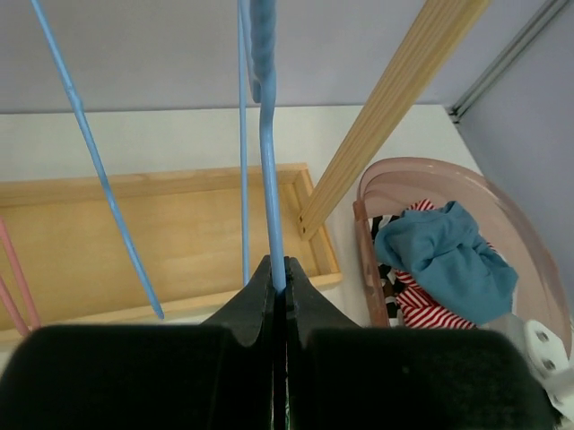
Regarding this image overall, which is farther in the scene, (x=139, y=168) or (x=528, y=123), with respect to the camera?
(x=528, y=123)

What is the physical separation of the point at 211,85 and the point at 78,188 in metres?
0.32

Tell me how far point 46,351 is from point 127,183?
1.935 feet

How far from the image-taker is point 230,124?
736 millimetres

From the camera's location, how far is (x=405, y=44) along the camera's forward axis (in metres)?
0.33

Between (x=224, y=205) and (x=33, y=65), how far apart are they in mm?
380

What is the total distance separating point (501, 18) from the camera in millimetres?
733

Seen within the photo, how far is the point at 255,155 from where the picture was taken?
713 millimetres

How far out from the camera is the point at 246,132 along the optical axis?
0.73 metres

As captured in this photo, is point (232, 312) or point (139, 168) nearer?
point (232, 312)

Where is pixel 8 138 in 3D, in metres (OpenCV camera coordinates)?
(-0.488, -0.139, 0.603)

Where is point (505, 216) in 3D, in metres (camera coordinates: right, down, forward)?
(0.416, -0.004, 0.663)

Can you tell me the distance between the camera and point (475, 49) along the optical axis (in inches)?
31.37

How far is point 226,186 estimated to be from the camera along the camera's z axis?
645 millimetres

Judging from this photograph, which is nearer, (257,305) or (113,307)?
(257,305)

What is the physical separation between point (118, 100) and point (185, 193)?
0.759 ft

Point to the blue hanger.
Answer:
(266, 179)

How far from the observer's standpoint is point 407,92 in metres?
0.34
